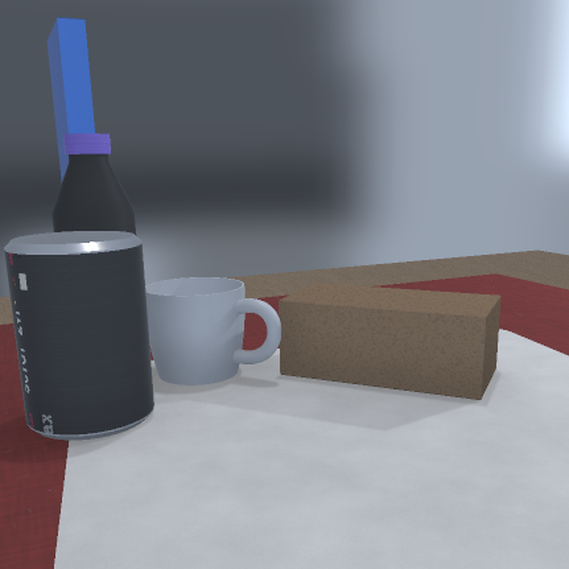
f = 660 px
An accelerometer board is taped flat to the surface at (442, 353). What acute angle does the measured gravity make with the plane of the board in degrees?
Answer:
0 degrees
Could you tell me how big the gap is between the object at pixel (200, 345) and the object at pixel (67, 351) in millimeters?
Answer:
28mm
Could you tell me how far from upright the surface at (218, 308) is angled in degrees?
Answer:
1 degree
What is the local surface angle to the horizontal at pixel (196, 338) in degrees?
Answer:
85 degrees
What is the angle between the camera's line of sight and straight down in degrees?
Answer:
79 degrees
